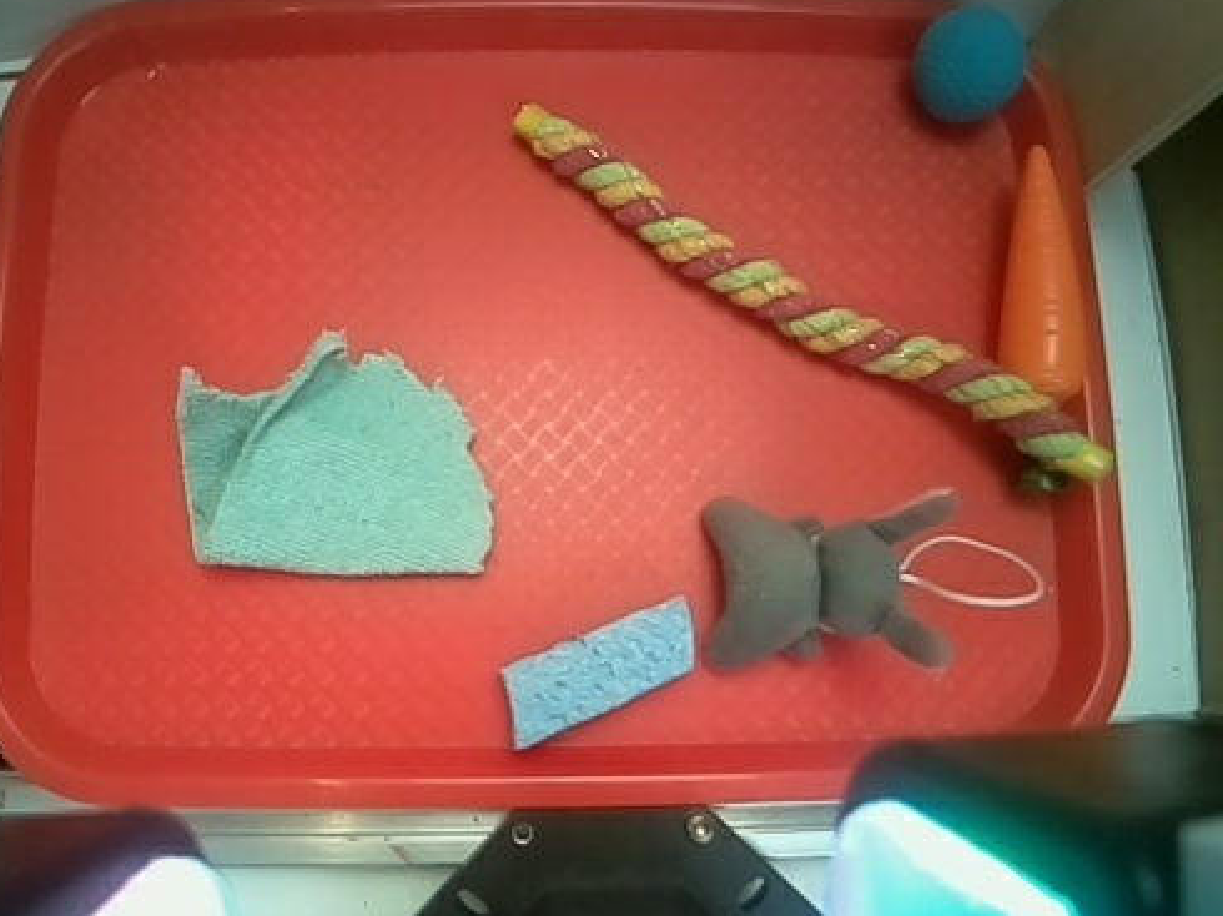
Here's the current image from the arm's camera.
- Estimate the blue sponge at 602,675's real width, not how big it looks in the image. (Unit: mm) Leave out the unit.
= 27
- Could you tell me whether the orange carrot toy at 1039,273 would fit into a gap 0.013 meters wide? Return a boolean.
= False
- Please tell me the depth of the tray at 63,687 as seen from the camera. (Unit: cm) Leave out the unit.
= 28.9
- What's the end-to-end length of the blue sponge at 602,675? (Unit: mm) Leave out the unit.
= 65
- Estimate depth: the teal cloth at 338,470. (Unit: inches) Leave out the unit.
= 11.0
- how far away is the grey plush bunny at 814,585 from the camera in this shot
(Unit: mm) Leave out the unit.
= 266
